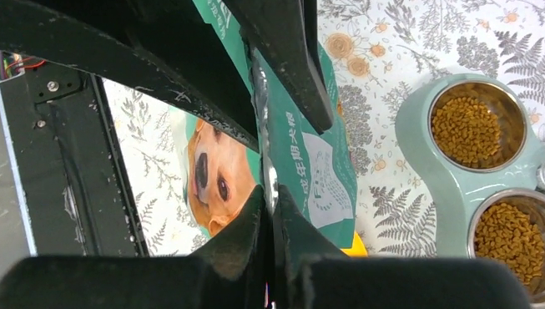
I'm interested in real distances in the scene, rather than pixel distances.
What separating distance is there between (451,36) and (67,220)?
1.935ft

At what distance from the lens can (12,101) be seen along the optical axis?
498mm

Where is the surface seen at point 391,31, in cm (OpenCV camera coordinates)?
(17.3, -18.0, 52.1)

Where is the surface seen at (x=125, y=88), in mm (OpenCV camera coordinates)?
(-206, -92, 503)

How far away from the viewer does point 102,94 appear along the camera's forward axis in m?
0.503

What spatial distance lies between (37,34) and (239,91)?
0.242 feet

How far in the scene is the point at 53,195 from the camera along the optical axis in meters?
0.472

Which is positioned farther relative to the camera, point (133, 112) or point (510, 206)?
point (133, 112)

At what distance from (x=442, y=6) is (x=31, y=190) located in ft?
2.078

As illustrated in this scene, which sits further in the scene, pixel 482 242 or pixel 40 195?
pixel 40 195

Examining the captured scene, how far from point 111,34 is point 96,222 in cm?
44.3

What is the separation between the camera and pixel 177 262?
0.034 meters

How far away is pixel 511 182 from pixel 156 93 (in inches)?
17.84

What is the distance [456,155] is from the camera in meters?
0.464

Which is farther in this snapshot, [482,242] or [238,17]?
[482,242]

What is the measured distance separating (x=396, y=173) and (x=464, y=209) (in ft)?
0.307

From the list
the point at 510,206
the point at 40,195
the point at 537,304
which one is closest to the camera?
the point at 537,304

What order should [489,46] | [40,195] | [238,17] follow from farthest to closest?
[489,46] > [40,195] > [238,17]

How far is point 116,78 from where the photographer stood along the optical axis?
0.324 ft

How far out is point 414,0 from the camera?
20.89 inches

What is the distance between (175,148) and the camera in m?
0.488

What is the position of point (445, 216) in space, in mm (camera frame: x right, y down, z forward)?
(217, 78, 452)

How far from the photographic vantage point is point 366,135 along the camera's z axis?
0.491 metres
